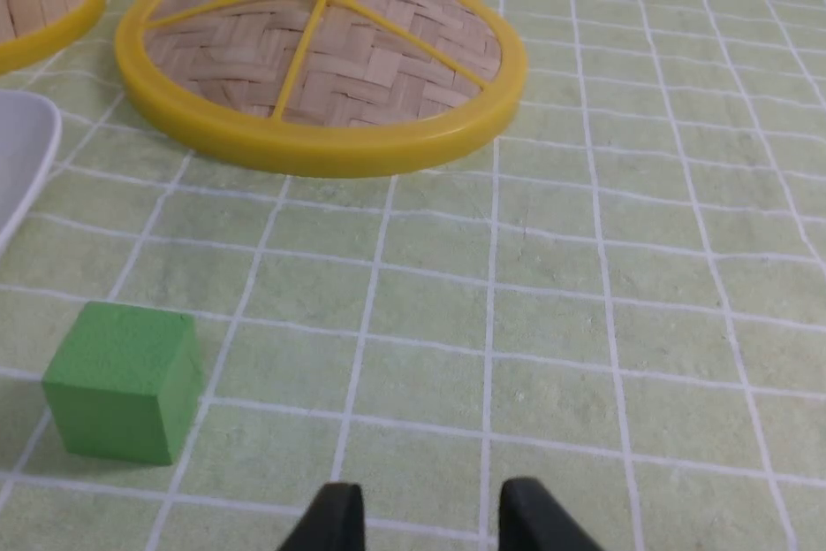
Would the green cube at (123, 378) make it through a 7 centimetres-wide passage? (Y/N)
Y.
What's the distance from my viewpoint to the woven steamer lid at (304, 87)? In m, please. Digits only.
0.385
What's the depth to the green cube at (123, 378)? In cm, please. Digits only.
23.1
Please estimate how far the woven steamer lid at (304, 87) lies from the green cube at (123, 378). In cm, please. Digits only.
20.5
